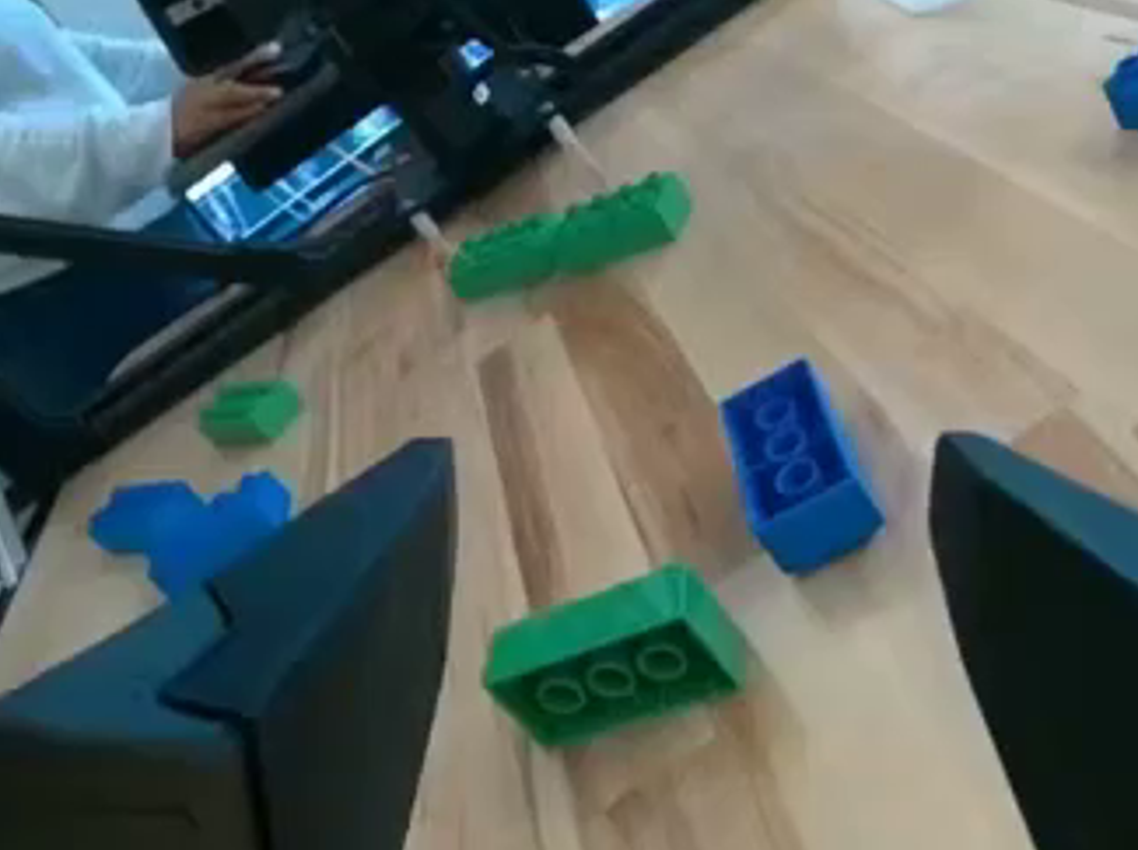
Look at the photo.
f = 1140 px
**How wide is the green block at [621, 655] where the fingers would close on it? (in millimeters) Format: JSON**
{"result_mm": 36}

